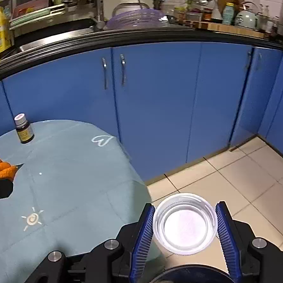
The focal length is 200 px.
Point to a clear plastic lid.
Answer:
[184,224]

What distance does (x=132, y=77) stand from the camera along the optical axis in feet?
2.243

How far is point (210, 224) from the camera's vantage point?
108 millimetres

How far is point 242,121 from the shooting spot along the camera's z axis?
3.781 feet

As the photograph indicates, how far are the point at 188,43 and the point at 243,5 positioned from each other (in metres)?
0.974

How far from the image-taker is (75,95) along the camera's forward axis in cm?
62.7

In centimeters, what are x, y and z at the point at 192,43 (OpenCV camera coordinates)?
(18.4, -39.7, 69.5)

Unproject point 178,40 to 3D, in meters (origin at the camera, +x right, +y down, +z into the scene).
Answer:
(0.122, -0.389, 0.668)

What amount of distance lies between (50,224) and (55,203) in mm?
42

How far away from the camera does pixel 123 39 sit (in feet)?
1.931

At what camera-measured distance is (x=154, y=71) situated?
706mm

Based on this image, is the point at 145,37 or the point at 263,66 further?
the point at 263,66

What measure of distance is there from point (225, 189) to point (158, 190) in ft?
1.282

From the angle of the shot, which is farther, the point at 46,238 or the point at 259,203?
the point at 259,203

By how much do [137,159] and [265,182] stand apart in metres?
0.809

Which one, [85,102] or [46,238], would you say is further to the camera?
[85,102]

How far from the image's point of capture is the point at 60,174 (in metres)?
0.360

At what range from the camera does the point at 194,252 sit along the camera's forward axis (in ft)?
0.332
